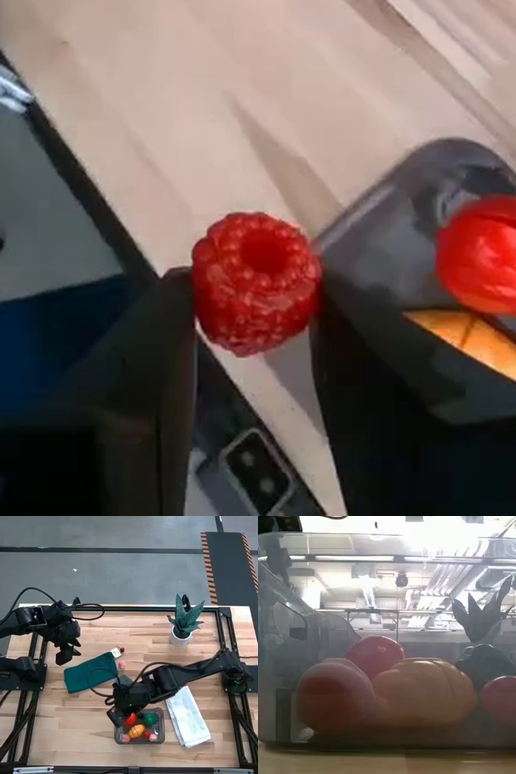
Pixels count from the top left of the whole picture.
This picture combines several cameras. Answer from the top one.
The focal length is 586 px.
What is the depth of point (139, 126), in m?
0.41
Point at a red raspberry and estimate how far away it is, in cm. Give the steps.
Position in the image: (254, 281)
Endpoints: (256, 213), (256, 353)
Apparent size = 353 - 213 = 140 px
Physical size ~ 2.4 cm
Distance = focal length * physical size / apparent size = 586 * 2.4 / 140 = 10.0 cm
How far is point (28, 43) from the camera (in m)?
0.46
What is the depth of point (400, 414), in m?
0.06
